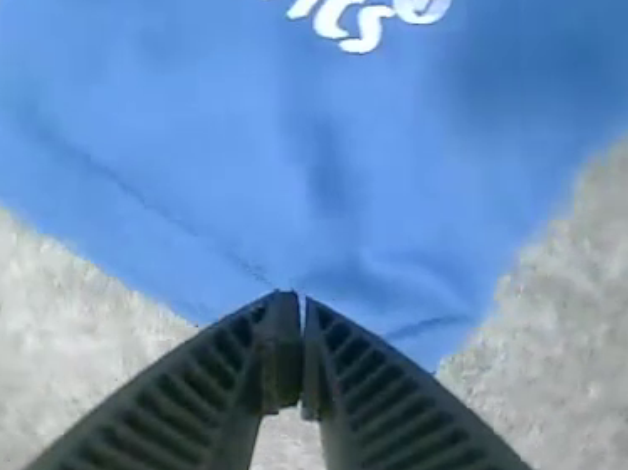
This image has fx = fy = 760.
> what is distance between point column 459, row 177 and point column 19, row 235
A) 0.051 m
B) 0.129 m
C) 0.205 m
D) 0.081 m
B
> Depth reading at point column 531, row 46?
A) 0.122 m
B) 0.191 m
B
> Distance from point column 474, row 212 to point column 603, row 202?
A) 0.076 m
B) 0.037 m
B
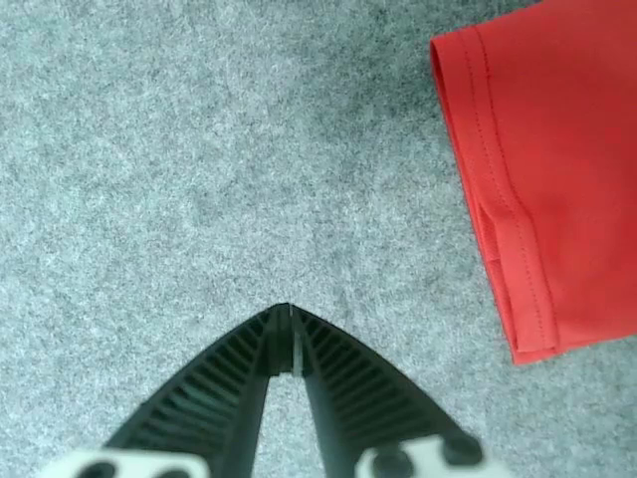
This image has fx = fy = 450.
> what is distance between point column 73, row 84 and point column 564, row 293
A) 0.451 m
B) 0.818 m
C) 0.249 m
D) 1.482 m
C
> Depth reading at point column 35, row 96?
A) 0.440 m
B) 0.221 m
B
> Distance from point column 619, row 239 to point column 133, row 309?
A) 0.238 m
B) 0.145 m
A
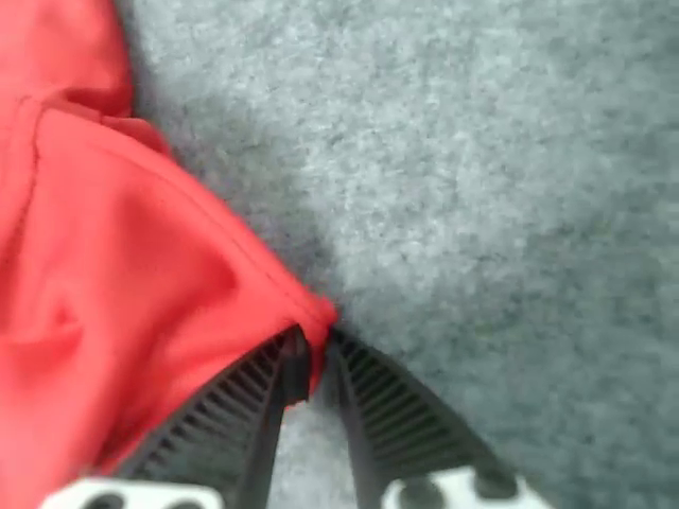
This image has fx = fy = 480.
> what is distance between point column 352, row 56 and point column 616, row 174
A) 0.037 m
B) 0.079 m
B
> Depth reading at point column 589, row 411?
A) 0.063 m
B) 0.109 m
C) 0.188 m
B
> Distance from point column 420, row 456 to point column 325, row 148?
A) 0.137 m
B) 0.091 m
B
